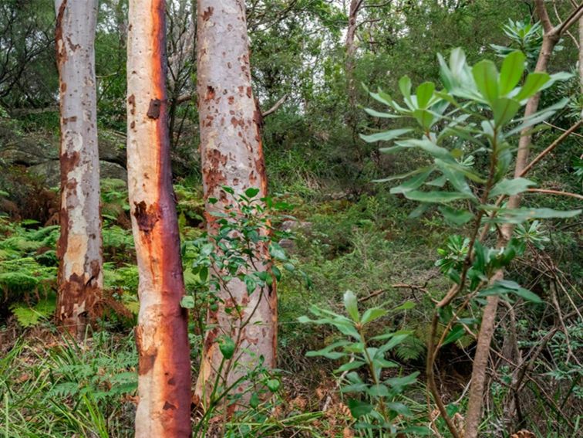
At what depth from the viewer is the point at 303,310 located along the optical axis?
490cm

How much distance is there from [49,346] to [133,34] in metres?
2.98

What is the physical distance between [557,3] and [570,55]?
1.01 metres

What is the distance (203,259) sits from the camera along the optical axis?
246 cm

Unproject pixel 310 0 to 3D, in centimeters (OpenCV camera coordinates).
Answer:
(41, -477, 1169)

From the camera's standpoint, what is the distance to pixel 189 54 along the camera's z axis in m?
11.9

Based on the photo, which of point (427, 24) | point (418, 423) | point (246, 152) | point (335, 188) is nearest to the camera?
point (418, 423)

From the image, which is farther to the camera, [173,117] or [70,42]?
[173,117]

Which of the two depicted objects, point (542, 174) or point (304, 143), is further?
point (304, 143)

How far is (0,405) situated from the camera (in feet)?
11.3

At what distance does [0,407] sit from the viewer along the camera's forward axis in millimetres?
3436

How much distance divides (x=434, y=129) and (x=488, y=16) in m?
1.74

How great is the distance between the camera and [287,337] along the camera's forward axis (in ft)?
15.1

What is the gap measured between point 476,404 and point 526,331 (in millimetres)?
2527

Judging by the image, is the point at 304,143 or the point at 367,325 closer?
the point at 367,325

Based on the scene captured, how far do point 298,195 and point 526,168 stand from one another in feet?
26.5

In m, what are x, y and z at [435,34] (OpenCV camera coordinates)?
(1.91, -2.45, 7.10)

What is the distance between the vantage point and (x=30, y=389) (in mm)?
3760

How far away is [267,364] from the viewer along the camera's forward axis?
3.67m

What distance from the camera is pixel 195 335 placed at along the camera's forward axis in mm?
4500

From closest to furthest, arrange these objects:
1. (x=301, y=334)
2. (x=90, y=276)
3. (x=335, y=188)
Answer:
1. (x=301, y=334)
2. (x=90, y=276)
3. (x=335, y=188)

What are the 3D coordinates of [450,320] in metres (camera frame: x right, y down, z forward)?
(0.40, 0.26, 1.35)

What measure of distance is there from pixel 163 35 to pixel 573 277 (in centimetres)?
364
